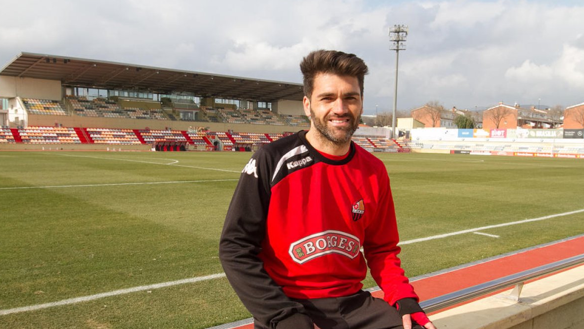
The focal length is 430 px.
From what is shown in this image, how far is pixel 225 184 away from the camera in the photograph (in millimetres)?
14139

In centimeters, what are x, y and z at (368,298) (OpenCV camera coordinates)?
(39, 69, 221)

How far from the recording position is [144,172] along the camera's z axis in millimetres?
17666

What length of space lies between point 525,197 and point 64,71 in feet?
157

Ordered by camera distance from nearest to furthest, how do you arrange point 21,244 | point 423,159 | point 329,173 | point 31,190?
point 329,173 < point 21,244 < point 31,190 < point 423,159

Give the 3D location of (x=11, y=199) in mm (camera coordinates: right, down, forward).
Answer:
(-6428, 796, 9932)

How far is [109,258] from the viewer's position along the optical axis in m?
5.41

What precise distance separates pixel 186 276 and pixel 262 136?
56418mm

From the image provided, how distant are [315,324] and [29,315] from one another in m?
2.89

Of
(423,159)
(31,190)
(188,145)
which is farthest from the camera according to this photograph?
(188,145)

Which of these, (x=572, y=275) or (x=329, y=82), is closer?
(x=329, y=82)

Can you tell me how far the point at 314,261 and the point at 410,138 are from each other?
68.8 meters

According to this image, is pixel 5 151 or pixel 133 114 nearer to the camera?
pixel 5 151

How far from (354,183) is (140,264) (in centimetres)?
383

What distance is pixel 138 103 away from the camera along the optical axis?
189 feet

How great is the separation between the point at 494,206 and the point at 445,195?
1.91m

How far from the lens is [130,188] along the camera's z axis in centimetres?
1247

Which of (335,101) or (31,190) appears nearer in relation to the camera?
(335,101)

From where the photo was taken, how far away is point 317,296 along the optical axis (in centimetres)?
208

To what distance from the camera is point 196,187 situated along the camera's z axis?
1312 cm

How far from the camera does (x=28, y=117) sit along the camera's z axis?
151 ft

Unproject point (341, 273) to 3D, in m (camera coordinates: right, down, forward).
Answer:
(0.24, 0.53, 2.11)

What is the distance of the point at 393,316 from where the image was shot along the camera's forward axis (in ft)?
7.02
